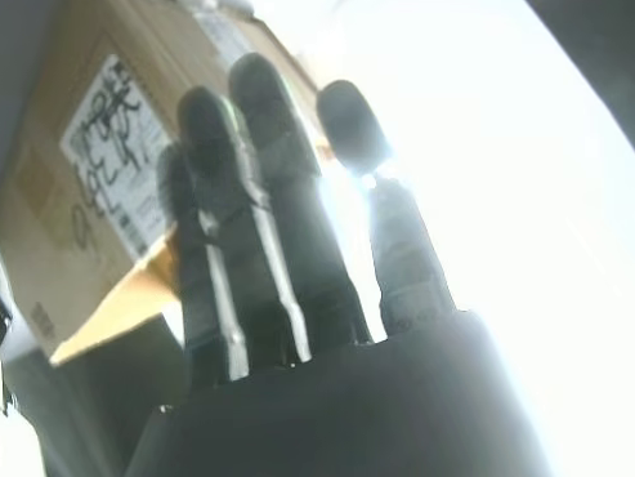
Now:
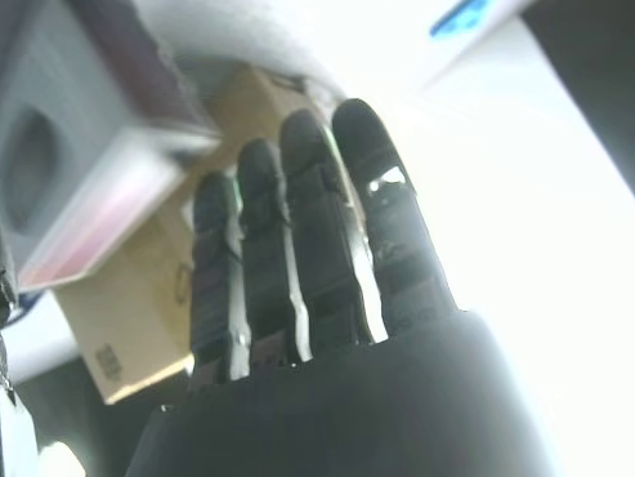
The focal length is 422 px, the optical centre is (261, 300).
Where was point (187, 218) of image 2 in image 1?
[69, 154]
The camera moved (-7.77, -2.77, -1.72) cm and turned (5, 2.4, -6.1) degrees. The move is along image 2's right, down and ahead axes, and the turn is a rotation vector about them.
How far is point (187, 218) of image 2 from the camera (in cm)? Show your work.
In image 1: (69, 154)
Lens distortion: small
Without the rotation = (69, 154) rotated by (-5, -2.4, 6.1) degrees = (68, 172)
Parallax in x = 68 - 187 = -119 px
Pixels from centre = 68 - 261 = -193 px
Depth = (focal length * move right - pixels from centre * move ahead) / parallax = (422 * (-7.77) - (-193) * (-1.72)) / (-119) = (-3278.94 - 331.96) / (-119) = -3610.9 / (-119) = 30.3 cm
